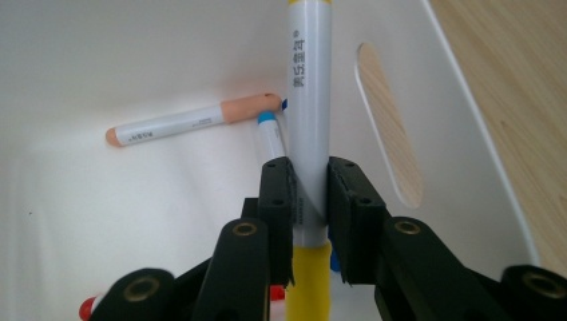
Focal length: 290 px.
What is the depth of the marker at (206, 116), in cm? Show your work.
Actual size ≈ 13.3 cm
Endpoints: (106, 138), (280, 100)
Size in the image = sqrt((280 - 106)^2 + (138 - 100)^2) = 178 px
Depth = focal length * actual size / size in the image = 290 * 13.3 / 178 = 21.7 cm
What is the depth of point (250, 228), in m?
0.069
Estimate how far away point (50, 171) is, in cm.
21.4
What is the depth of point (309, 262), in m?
0.094
